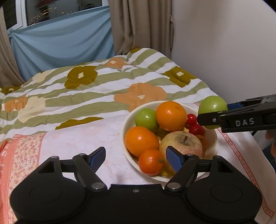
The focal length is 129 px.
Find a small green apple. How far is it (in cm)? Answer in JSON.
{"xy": [146, 119], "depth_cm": 24.8}
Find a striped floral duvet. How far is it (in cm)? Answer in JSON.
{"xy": [85, 89], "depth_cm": 72.7}
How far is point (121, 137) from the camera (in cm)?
23.8
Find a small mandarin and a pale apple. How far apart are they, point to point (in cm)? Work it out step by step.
Small mandarin: at (151, 161), depth: about 17.2 cm
Pale apple: at (181, 143), depth: about 18.3 cm
Offset across the image: about 5.2 cm
Depth offset = 18.3 - 17.2 = 1.1 cm
Distance = sqrt(offset across the image^2 + depth offset^2) = sqrt(5.2^2 + 1.1^2) = 5.3 cm
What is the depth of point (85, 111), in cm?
60.3
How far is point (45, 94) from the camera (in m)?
0.712
